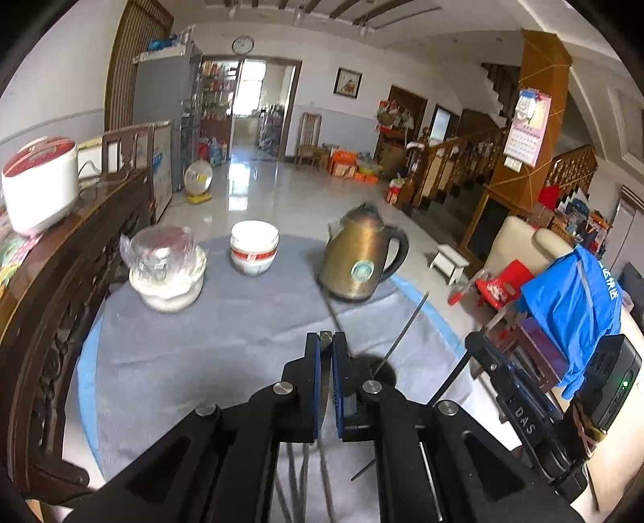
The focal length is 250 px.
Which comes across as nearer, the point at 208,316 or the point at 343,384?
the point at 343,384

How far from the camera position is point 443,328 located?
1.915ft

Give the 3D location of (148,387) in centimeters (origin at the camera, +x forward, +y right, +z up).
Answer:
(32.3, -30.4, -19.5)

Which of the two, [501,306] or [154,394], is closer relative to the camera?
[154,394]

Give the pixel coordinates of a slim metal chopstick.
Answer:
[324, 402]

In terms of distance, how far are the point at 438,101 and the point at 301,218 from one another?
453.7 cm

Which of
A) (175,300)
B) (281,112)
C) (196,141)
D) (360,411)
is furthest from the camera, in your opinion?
(281,112)

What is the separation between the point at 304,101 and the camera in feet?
11.919

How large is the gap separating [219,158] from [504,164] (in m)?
3.962

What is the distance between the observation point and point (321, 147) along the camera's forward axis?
4183 millimetres

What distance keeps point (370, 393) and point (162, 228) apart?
0.525 metres

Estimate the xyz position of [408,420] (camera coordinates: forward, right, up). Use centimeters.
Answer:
(6.2, 2.6, -4.4)

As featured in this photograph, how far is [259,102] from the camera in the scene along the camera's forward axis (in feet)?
12.085

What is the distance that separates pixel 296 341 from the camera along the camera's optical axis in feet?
1.598

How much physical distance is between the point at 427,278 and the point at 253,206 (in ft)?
6.023

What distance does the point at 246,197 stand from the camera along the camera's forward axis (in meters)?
2.627

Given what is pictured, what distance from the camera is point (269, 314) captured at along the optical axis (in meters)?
0.532

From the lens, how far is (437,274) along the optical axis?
2017 mm
